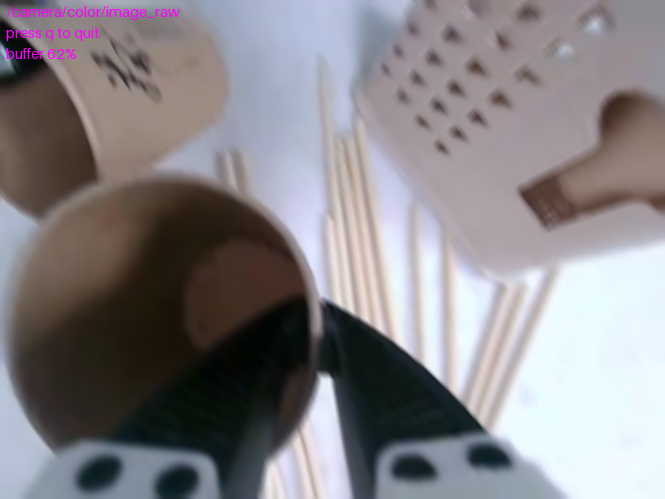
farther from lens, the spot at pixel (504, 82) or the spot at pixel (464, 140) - the spot at pixel (464, 140)
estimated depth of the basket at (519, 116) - 17.3 centimetres
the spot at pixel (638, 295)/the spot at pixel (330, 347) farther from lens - the spot at pixel (638, 295)
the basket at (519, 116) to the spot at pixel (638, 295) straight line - 18.8 centimetres
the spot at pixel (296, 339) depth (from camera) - 12.2 centimetres
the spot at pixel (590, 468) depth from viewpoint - 26.9 centimetres
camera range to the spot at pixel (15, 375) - 12.6 centimetres
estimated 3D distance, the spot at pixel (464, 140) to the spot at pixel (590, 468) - 20.4 centimetres
